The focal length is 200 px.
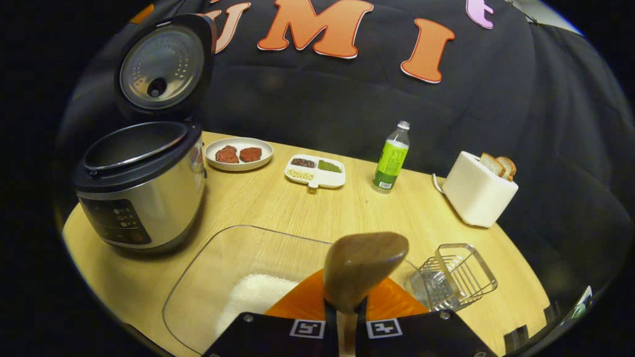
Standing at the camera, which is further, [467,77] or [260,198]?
[467,77]

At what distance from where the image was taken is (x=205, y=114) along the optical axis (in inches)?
27.42

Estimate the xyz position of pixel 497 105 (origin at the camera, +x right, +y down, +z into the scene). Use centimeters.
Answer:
(71.1, -34.8, 49.8)

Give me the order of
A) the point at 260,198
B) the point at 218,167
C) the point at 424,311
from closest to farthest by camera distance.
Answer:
the point at 424,311 → the point at 260,198 → the point at 218,167

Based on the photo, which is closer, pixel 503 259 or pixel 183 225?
pixel 183 225

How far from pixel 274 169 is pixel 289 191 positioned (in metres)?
0.115

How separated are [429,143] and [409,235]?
0.480 meters

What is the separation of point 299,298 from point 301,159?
0.506 m

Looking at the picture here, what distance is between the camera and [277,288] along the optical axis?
21.5 cm

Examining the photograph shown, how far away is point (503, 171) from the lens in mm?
320

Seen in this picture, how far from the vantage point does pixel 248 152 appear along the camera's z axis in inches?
22.20

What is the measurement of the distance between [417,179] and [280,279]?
55.6 centimetres

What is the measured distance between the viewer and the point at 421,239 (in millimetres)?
336

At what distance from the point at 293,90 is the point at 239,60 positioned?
0.852 feet

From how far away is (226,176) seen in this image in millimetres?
459

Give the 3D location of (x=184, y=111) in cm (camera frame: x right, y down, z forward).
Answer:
(-25.1, -13.7, 28.4)

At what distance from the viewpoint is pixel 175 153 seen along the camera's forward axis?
0.656ft

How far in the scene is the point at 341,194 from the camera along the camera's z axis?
46.1 centimetres

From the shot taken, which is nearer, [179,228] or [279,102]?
[179,228]

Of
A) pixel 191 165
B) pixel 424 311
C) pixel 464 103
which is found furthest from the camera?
pixel 464 103

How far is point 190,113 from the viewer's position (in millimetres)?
301

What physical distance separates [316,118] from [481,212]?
0.612m

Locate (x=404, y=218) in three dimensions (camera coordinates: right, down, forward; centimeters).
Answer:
(18.9, 10.0, 39.9)
